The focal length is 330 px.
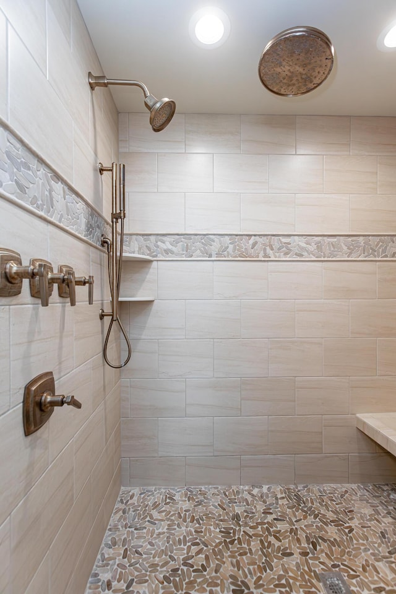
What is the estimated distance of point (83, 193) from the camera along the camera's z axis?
1.34 m

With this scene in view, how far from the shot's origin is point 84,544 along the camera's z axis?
132 centimetres

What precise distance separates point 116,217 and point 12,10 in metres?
0.89

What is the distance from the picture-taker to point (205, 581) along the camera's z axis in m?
1.39

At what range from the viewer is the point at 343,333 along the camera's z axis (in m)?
2.13

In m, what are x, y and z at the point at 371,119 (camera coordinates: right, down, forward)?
(1.14, -1.17, 2.14)

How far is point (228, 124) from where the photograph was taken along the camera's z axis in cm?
209

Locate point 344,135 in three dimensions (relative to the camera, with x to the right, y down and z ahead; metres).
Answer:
(0.96, -1.06, 2.13)

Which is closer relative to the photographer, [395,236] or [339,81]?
[339,81]

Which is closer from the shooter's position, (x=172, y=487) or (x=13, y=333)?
(x=13, y=333)

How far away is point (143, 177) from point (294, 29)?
1108 millimetres

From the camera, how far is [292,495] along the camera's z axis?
1.98m

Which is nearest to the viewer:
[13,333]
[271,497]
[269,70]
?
[13,333]

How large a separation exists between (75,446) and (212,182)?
1.66 metres

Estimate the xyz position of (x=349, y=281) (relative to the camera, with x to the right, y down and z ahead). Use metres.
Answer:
(0.99, -0.10, 2.13)

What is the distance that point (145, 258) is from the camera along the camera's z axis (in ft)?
6.33

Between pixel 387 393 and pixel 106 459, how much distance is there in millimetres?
1789

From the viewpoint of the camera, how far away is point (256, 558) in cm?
151

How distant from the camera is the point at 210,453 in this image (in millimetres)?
2088

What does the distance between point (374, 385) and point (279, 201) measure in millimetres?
1357

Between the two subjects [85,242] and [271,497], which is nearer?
[85,242]

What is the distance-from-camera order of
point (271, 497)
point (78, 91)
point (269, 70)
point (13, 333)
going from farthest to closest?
point (271, 497) → point (269, 70) → point (78, 91) → point (13, 333)

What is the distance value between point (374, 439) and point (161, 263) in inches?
65.9
